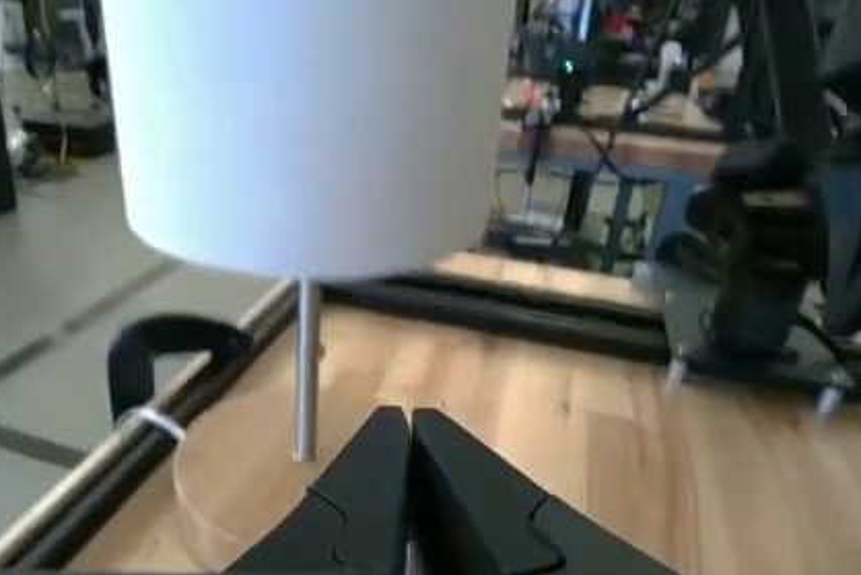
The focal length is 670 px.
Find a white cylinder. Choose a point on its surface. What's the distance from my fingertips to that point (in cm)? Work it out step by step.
Where the fingertips would meet: at (419, 444), depth ≈ 11.0 cm
White cylinder: at (307, 60), depth ≈ 21.2 cm
Forward = object depth - fingertip depth = 21.2 - 11.0 = 10.2 cm
Right of the fingertips ≈ -2.6 cm
Down from the fingertips ≈ -10.4 cm
Distance = √(forward² + right² + down²) = √(10.2² + (-2.6)² + (-10.4)²) = 14.8 cm
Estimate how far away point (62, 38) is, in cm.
476.4
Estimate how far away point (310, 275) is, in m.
0.24
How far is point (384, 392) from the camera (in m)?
0.50
